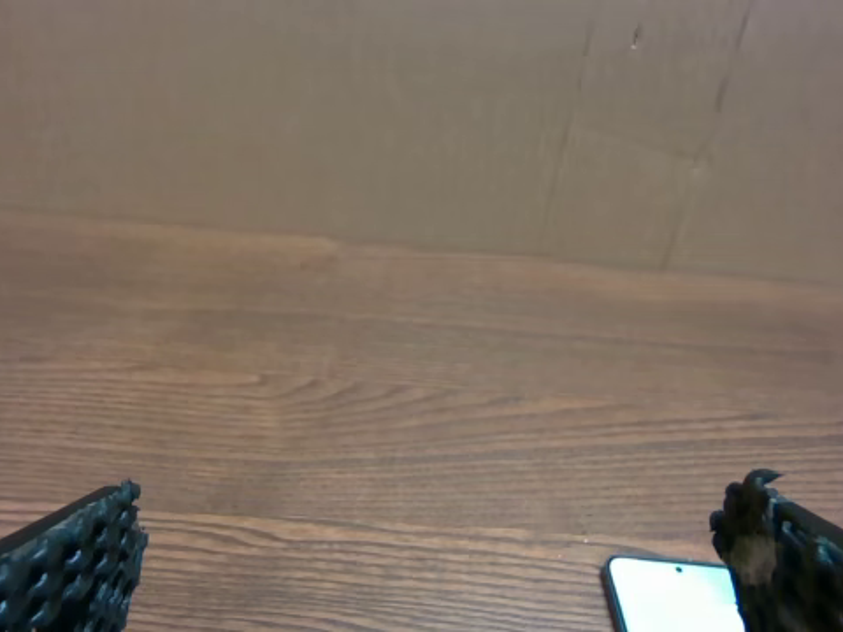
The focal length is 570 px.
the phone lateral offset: Right: 12.5 centimetres.
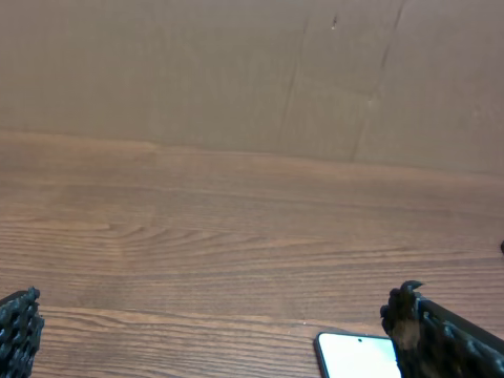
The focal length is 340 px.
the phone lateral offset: Right: 12.4 centimetres.
